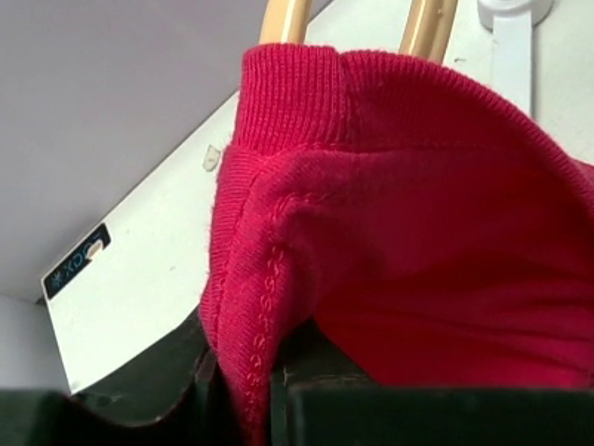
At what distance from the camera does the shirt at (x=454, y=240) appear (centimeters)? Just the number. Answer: 13.2
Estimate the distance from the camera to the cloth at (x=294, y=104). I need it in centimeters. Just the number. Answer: 9.0
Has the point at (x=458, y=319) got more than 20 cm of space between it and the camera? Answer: no
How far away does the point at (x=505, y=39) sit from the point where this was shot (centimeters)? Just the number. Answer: 47.0
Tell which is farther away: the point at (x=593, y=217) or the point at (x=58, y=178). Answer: point at (x=58, y=178)
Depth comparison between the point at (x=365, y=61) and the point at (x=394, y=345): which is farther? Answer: point at (x=394, y=345)
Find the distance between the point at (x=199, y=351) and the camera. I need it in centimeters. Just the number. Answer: 9.5
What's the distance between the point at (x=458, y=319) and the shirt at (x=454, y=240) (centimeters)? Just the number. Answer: 2.5
